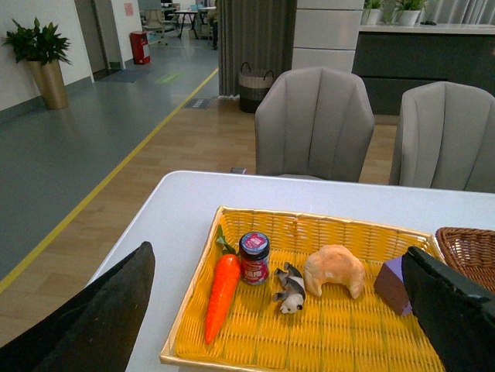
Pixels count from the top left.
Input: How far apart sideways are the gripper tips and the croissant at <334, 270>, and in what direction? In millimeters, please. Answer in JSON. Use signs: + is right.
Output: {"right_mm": 127}
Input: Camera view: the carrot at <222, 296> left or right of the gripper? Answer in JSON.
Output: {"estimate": "left"}
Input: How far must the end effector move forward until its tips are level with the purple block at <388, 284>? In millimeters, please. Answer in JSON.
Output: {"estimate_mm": 249}
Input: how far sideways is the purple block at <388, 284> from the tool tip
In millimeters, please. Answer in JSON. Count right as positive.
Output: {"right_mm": 203}
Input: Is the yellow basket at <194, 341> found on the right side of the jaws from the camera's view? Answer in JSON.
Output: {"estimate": false}
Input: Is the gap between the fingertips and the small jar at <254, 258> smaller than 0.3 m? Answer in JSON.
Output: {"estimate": false}
